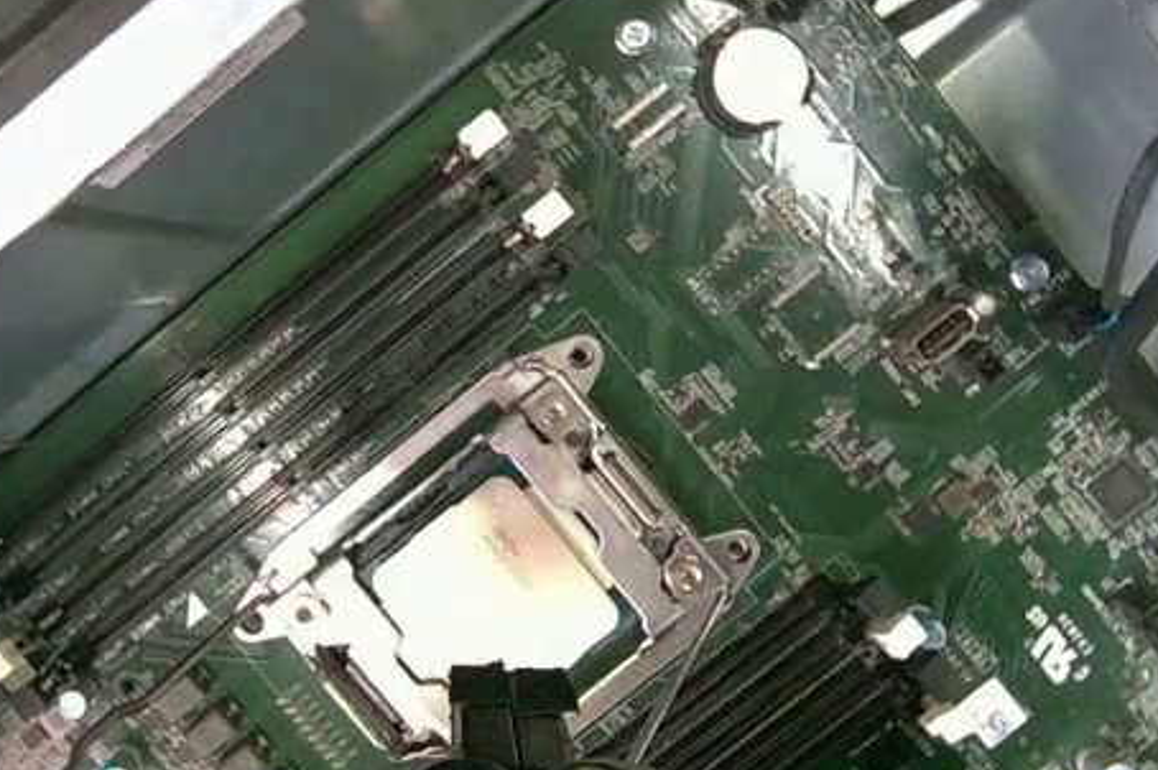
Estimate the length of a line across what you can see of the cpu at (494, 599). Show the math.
Physical size ≈ 4.5 cm
Opposite edges: (411, 670), (565, 540)
Size in pixels = √((565 − 411)² + (670 − 540)²) = 202 px
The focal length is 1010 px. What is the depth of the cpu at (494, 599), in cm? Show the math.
Depth = focal length × physical size ÷ size in pixels = 1010 × 4.5 ÷ 202 = 22.5 cm
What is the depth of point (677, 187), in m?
0.223
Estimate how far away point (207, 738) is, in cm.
22.6
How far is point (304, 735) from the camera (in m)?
0.232
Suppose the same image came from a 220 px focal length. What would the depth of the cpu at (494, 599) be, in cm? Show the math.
Depth = focal length × physical size ÷ size in pixels = 220 × 4.5 ÷ 202 = 4.9 cm
